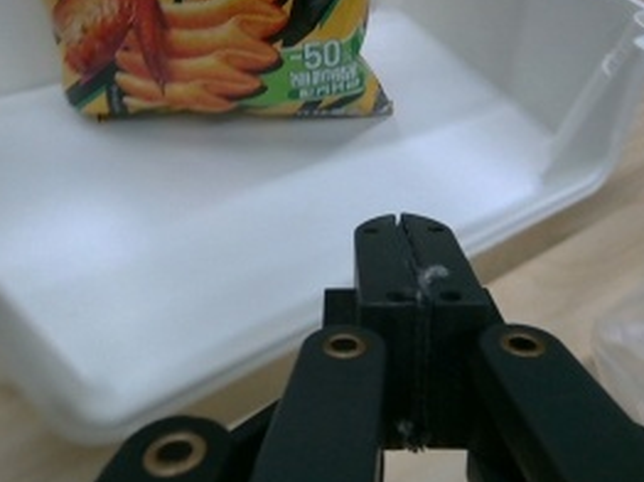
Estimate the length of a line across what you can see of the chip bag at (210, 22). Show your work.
Physical size ~ 12.2 cm
Edge pixels: (52, 22), (365, 22)
Size in the image = 365 - 52 = 313 px
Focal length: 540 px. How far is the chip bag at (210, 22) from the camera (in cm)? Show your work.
Depth = focal length * physical size / size in the image = 540 * 12.2 / 313 = 21.0 cm
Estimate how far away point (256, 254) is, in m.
0.213
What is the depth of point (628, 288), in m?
0.228
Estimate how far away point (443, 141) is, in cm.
27.2
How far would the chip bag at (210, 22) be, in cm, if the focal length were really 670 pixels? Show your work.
Depth = focal length * physical size / size in the image = 670 * 12.2 / 313 = 26.1 cm
